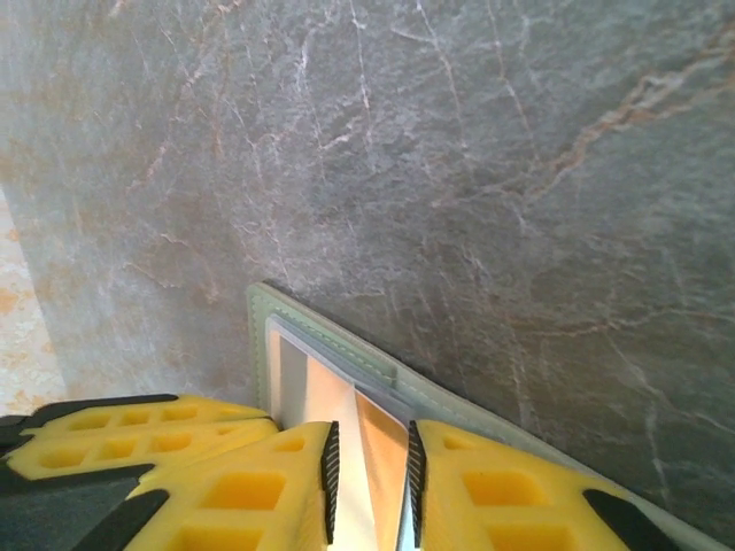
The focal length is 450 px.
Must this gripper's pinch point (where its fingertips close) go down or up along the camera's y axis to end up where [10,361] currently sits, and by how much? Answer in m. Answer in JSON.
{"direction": "down", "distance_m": 0.066}

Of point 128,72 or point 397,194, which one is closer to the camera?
point 397,194

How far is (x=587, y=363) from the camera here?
7.1cm

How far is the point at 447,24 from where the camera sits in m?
0.071

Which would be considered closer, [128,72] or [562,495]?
[562,495]

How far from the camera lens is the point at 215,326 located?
0.166m

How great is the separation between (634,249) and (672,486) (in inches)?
1.45

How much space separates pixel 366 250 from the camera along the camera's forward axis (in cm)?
9.9

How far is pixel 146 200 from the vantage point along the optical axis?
0.179 meters

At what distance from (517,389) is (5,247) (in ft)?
1.918

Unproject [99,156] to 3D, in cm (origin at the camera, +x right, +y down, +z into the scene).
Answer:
(-12.5, -5.3, 20.4)

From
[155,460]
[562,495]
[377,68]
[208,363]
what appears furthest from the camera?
[208,363]

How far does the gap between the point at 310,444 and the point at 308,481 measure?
0.040 feet

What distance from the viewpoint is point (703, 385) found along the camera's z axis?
0.060 m

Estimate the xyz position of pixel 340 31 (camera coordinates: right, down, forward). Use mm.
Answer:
(-6, -47, 87)

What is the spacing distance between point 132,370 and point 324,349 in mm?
204

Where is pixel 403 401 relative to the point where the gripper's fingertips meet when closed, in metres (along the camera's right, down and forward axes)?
(0.006, -0.007, 0.004)

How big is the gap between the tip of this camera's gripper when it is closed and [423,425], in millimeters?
14

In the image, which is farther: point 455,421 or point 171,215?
point 171,215

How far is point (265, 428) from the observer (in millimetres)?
128

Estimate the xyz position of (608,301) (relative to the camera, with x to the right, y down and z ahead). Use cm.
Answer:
(3.5, 0.4, 6.6)

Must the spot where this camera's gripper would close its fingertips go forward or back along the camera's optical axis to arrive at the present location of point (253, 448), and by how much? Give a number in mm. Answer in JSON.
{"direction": "back", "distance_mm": 17}

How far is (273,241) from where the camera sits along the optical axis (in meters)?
0.123

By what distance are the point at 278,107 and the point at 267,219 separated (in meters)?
0.031

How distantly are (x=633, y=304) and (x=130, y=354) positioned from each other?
27.0cm

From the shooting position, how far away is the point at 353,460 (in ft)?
0.375

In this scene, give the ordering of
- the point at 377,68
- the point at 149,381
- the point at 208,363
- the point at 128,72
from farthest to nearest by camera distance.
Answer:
the point at 149,381 → the point at 208,363 → the point at 128,72 → the point at 377,68
